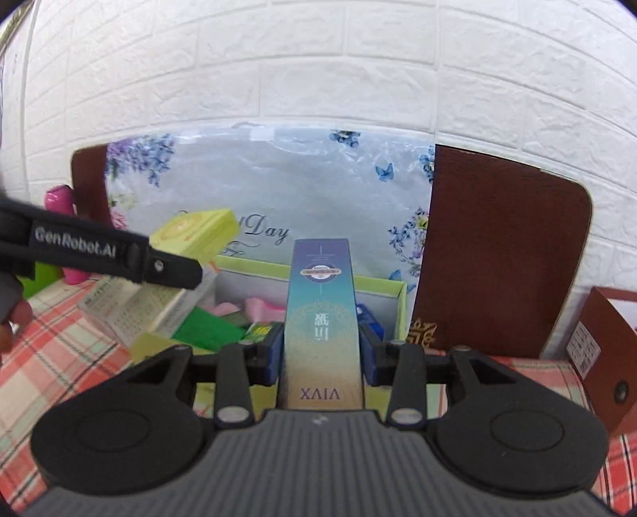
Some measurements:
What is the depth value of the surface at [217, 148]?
325 mm

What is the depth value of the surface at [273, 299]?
368 mm

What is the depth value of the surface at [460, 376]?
71 mm

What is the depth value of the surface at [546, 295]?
284 mm

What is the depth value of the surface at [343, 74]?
279 mm

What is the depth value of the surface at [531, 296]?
291 mm

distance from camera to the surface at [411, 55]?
251 mm

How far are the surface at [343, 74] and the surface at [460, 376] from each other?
313 mm

